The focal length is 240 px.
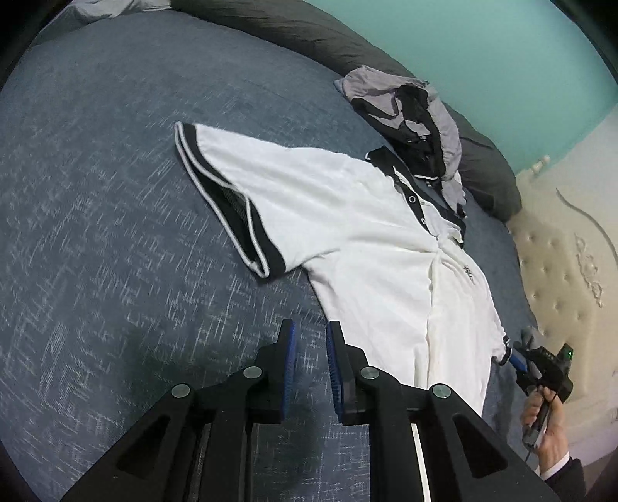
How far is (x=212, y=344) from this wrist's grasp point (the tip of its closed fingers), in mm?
65

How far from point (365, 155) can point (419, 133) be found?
289mm

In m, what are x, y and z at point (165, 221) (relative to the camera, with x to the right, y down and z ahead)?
(-0.104, -0.029, 0.143)

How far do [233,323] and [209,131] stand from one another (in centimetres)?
17.1

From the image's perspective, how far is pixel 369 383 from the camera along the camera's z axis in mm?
71

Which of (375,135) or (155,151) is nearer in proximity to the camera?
(155,151)

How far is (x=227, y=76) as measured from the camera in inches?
10.92

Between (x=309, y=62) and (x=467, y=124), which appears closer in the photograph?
(x=309, y=62)

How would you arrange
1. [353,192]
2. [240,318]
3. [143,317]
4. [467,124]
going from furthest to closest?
[467,124] > [353,192] > [240,318] > [143,317]

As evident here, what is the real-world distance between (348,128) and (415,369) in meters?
0.425

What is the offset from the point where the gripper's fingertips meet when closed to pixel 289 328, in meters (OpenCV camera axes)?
(-0.010, -0.003, -0.019)

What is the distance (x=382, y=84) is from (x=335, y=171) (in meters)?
0.516

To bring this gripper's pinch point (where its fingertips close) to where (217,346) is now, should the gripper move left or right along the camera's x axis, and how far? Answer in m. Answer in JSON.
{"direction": "left", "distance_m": 0.060}

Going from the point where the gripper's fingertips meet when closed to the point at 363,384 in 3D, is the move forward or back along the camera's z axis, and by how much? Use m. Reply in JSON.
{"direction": "back", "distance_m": 0.058}

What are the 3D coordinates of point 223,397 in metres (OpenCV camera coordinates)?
(-0.028, 0.043, 0.063)

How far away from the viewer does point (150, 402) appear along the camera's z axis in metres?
0.095

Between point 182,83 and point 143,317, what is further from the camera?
point 182,83

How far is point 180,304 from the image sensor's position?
132 mm

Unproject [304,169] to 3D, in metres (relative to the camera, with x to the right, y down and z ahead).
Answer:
(-0.007, -0.097, 0.236)

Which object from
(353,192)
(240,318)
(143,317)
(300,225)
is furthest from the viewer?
(353,192)

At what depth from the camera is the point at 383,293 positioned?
0.757 ft

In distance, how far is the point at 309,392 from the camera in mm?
157

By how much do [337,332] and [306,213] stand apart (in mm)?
129

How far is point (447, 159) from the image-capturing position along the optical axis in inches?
21.47

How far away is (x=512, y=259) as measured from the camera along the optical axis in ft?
2.815

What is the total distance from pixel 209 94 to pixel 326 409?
1.224 feet

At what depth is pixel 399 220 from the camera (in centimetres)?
31.2
